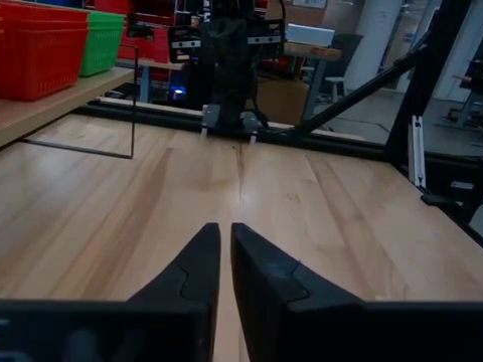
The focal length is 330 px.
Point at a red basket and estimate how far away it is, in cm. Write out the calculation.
Pixel: (40, 54)
Edge pixels: (39, 98), (40, 30)
Apparent span = sqrt((40 - 39)^2 + (98 - 30)^2) = 68 px
Real span ≈ 5.6 cm
Depth = focal length * real span / apparent span = 330 * 5.6 / 68 = 27.2 cm
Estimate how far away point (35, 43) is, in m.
0.256
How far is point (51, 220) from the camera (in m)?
0.375
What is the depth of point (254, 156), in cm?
64.1
